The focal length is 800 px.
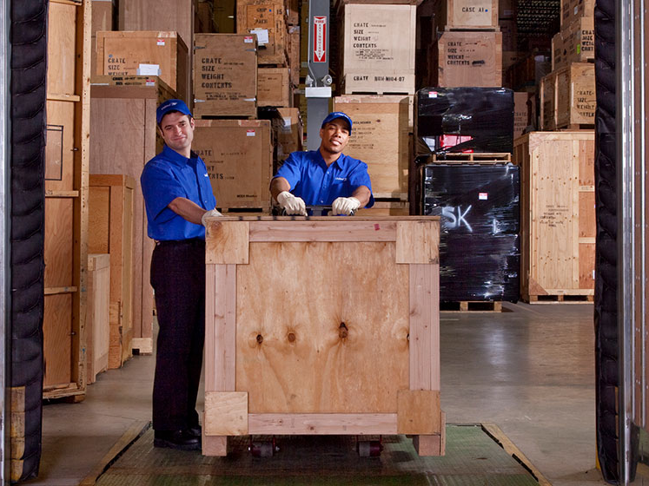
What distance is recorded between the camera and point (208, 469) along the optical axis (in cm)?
385

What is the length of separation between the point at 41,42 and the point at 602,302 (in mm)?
2788

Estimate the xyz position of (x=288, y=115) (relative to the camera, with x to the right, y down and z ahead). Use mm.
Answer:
(-461, -1606, 10062)

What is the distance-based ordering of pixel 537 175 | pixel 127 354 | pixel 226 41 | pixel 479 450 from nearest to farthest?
pixel 479 450, pixel 127 354, pixel 226 41, pixel 537 175

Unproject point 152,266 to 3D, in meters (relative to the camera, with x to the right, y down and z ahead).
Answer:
(-0.91, 0.13, 4.19)

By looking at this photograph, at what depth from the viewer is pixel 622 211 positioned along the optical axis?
11.5 ft

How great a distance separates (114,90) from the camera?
6.84 metres

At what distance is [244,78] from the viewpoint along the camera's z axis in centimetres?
897

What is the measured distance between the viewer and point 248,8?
977cm

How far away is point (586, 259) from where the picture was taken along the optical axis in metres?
11.1

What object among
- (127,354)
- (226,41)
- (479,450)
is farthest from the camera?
(226,41)

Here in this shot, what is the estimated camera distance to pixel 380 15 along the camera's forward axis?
9590 mm

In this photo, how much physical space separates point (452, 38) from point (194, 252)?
24.0ft

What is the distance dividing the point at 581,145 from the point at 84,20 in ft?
25.5

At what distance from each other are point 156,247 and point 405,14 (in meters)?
6.30

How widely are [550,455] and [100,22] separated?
26.2 feet

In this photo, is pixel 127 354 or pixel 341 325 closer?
pixel 341 325

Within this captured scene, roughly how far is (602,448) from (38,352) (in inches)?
103

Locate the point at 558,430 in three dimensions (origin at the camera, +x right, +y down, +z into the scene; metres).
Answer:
(1.38, 1.11, 4.75)

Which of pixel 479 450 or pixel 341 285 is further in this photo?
pixel 479 450

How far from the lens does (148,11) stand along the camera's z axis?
10.2m

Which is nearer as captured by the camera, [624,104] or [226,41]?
[624,104]

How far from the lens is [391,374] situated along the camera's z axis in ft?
11.3
